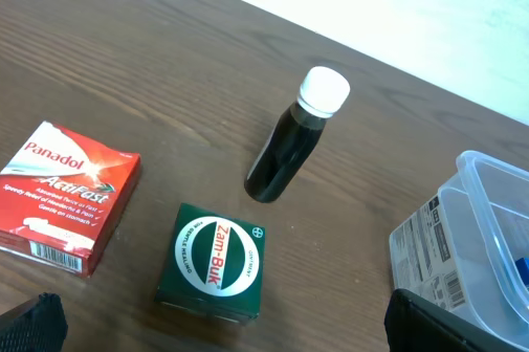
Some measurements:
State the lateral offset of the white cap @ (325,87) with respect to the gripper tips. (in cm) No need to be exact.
Right 7 centimeters
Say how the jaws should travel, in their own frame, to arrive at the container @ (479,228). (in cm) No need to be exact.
Right 16 centimeters, then down 4 centimeters, then forward 10 centimeters
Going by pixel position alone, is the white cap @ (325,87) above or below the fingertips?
Above
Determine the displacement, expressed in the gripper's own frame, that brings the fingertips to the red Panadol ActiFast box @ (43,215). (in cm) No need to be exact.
Left 10 centimeters, then down 3 centimeters, then forward 10 centimeters
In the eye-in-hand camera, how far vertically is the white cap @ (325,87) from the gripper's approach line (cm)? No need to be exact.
Up 3 centimeters
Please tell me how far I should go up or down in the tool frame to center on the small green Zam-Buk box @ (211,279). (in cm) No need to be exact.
Down 7 centimeters
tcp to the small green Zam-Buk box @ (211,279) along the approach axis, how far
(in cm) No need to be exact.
9 centimeters
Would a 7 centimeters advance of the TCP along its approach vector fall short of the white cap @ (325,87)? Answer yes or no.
Yes
